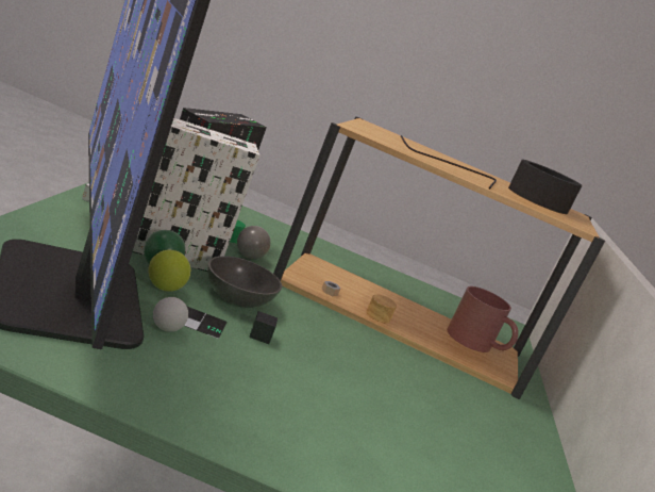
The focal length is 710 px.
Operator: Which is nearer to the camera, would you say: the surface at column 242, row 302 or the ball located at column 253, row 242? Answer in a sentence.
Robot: Between the surface at column 242, row 302 and the ball located at column 253, row 242, the one that comes first in depth is the surface at column 242, row 302.
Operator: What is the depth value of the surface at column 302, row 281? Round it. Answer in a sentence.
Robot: The estimated depth of the surface at column 302, row 281 from the camera is 1.16m.
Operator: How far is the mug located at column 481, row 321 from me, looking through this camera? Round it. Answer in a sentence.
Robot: The distance from the camera to the mug located at column 481, row 321 is 1.15m.
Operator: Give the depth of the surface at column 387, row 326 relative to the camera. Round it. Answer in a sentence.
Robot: The surface at column 387, row 326 has a depth from the camera of 1.12m.
